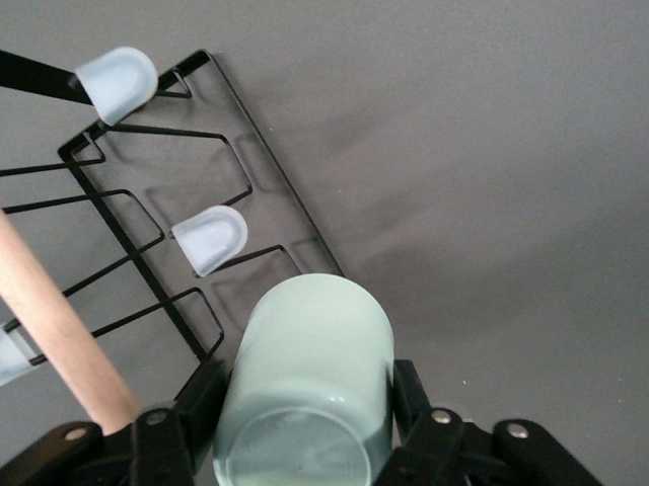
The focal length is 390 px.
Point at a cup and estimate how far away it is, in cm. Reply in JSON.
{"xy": [305, 420], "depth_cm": 11.9}
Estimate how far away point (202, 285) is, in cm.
30.4
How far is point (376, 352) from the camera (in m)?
0.149
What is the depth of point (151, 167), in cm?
28.8
